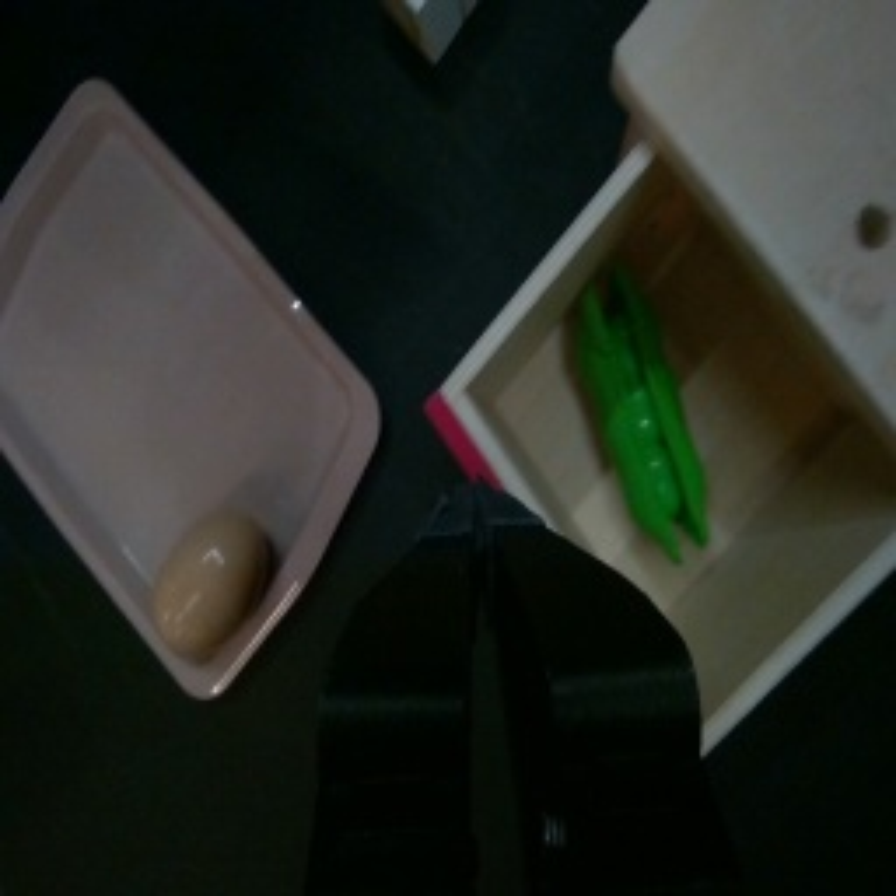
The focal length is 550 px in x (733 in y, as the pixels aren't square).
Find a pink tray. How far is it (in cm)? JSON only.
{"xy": [155, 376], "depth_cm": 30.8}
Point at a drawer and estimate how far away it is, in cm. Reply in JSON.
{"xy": [799, 474], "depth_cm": 24.3}
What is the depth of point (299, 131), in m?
0.302
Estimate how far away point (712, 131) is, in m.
0.155
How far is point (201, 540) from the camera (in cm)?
25.8
